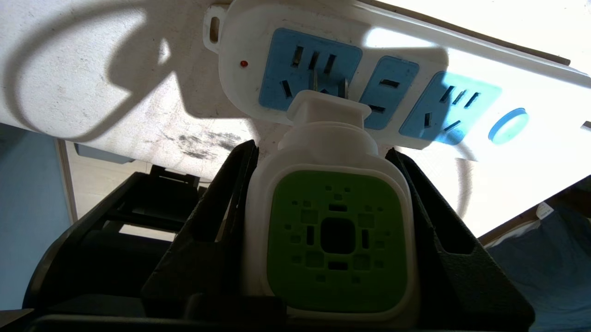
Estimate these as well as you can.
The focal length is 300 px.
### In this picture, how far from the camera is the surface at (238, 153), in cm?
11

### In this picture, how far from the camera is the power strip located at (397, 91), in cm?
13

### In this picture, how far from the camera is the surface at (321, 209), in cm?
8

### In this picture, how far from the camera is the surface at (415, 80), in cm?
12

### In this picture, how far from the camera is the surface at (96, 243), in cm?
36

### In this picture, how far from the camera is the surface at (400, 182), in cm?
9

